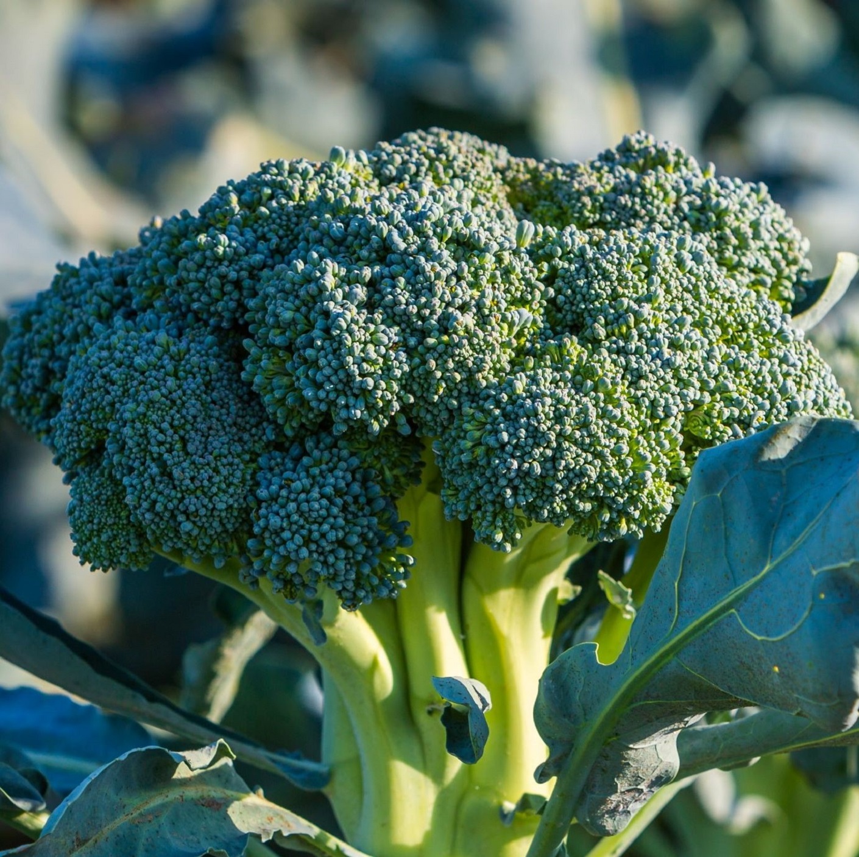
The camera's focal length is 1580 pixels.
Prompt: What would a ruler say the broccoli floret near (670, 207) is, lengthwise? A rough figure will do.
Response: 57 mm

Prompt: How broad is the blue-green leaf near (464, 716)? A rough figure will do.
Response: 8 mm

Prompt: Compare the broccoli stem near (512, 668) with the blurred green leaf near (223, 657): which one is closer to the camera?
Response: The broccoli stem

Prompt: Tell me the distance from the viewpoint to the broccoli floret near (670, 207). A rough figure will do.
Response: 288 mm

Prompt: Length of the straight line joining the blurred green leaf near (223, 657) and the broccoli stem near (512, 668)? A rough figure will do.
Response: 81 mm

